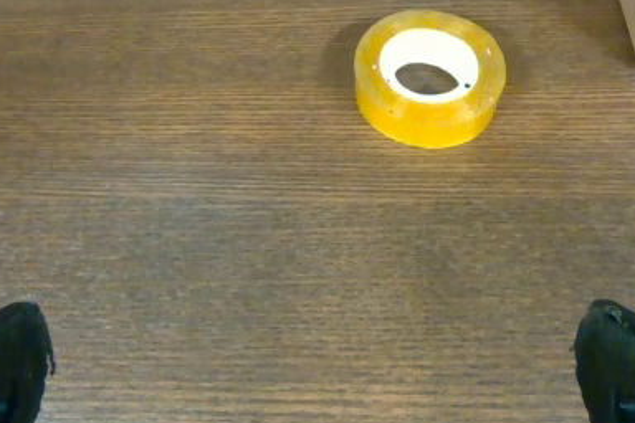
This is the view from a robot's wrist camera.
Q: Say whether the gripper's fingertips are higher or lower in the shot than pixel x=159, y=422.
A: Higher
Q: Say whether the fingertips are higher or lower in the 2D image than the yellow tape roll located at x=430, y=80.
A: Lower
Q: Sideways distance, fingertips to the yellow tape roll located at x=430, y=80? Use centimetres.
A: 4.6 centimetres to the right
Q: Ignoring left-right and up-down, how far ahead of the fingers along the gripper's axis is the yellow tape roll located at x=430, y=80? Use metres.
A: Approx. 0.139 metres
